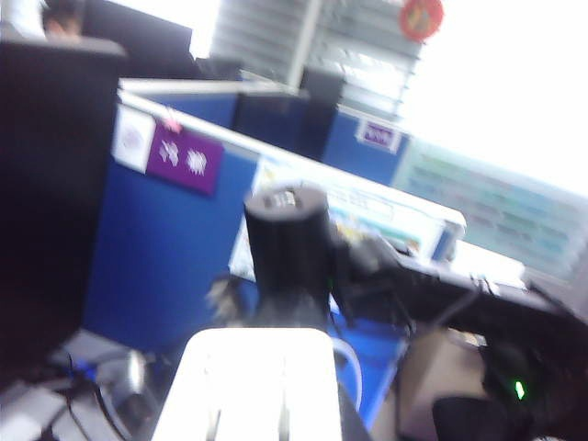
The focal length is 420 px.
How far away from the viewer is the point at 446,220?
0.625 metres

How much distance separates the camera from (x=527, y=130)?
1.705 m

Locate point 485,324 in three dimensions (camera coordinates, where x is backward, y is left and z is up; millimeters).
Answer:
(-370, -162, -91)

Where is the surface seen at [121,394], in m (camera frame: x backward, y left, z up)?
(-0.260, 0.112, -0.107)

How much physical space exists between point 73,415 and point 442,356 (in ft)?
4.302

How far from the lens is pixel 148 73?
1.230 m

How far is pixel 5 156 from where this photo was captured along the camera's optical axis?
329 millimetres

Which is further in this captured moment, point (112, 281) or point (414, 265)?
point (112, 281)

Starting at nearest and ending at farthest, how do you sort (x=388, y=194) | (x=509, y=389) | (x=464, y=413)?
(x=509, y=389) → (x=388, y=194) → (x=464, y=413)

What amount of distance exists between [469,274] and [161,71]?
3.769 ft

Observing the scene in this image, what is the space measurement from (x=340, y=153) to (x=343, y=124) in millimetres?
127

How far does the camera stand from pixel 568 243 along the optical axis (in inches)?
69.46

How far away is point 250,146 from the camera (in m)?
0.657

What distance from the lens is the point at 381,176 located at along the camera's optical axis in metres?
1.842

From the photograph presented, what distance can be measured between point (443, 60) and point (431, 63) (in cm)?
4.8

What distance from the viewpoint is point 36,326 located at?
0.456 m

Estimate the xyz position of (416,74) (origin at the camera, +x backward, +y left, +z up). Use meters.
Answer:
(-1.759, -0.482, 0.618)

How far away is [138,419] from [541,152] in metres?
1.853

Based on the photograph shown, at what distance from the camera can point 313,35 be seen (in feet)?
5.946

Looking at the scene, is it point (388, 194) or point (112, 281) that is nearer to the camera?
point (388, 194)

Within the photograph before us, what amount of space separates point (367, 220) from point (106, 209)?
456mm

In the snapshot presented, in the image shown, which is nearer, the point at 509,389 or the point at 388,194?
the point at 509,389

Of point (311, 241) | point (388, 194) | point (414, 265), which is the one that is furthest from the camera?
point (388, 194)
